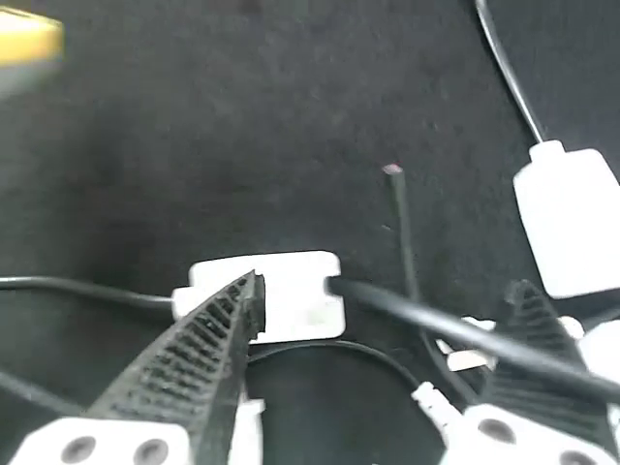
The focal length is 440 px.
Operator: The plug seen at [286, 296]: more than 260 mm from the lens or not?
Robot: Nope.
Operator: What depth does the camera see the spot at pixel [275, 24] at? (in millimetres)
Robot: 191 mm.
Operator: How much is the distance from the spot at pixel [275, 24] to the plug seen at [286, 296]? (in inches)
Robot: 5 in.
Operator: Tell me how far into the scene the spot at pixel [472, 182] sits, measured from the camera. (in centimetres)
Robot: 18 cm.
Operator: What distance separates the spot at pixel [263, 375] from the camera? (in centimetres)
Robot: 16 cm.
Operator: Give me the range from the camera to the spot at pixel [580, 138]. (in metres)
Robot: 0.18 m.
